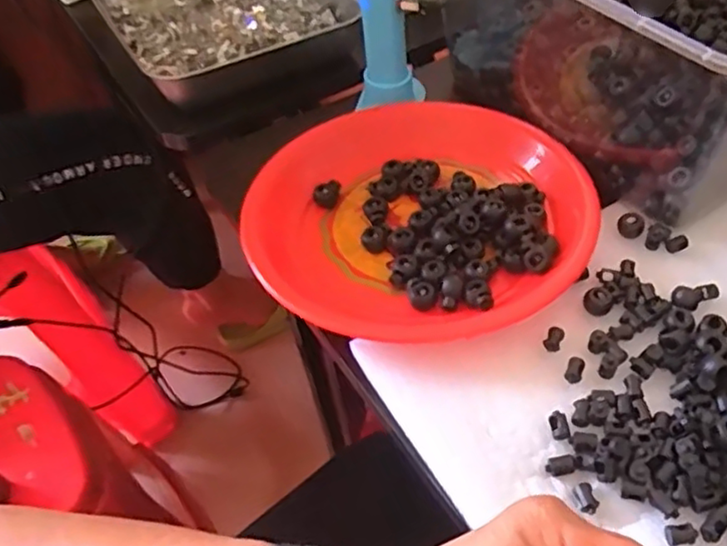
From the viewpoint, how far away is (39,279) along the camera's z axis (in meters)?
0.896

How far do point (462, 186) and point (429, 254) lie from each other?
0.228ft

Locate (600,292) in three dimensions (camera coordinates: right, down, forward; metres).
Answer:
(0.146, 0.012, 0.385)

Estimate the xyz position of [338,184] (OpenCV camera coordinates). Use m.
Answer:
(-0.015, -0.064, 0.479)

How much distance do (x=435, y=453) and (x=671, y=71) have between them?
0.986ft

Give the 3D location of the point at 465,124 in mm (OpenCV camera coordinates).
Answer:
(81, -114, 497)

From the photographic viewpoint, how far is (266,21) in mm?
619

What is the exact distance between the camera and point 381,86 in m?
0.517

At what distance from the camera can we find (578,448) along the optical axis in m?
0.332

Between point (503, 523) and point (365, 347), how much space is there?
6.25 inches

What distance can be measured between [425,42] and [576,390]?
37.9cm

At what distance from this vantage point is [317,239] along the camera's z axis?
453 mm

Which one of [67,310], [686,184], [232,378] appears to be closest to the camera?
[686,184]

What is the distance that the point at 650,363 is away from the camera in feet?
1.164

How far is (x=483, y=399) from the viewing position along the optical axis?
36.4cm

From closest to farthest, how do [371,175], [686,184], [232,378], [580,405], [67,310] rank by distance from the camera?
[580,405] → [686,184] → [371,175] → [67,310] → [232,378]

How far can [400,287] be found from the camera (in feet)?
1.360

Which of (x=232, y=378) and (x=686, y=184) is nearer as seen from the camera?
(x=686, y=184)

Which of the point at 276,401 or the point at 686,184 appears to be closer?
the point at 686,184

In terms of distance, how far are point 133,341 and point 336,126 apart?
0.673 m

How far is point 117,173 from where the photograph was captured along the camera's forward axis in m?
0.910

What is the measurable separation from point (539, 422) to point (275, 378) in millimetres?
933
